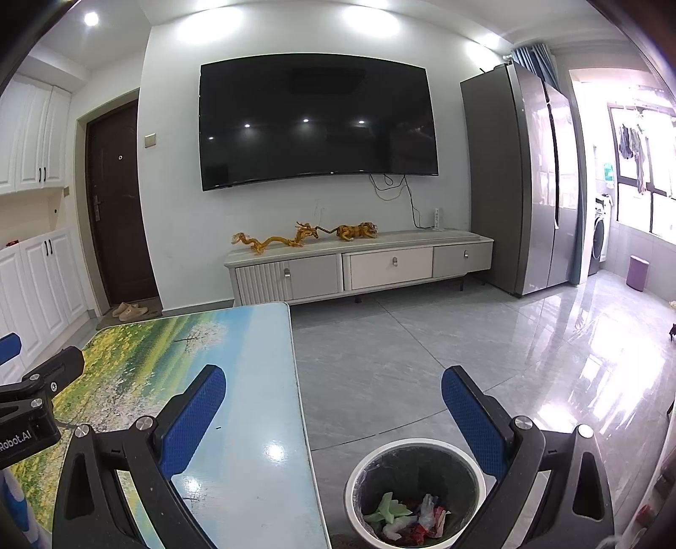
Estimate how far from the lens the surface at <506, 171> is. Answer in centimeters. Roughly 138.6 cm
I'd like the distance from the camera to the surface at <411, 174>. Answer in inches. Roughly 62.5 in
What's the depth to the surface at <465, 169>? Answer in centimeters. Roughly 174.3 cm
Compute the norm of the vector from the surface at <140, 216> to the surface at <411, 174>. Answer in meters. Roughly 2.291 m
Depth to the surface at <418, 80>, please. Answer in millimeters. Roughly 1318 mm
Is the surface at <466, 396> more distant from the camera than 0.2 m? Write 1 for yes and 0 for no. 0
